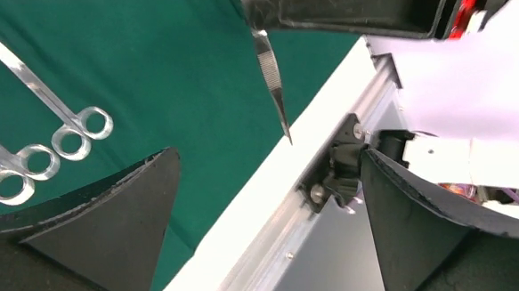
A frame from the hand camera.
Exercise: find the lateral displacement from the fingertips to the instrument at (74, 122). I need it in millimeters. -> Best guess: 188 millimeters left.
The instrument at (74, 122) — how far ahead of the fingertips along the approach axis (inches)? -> 4.4 inches or so.
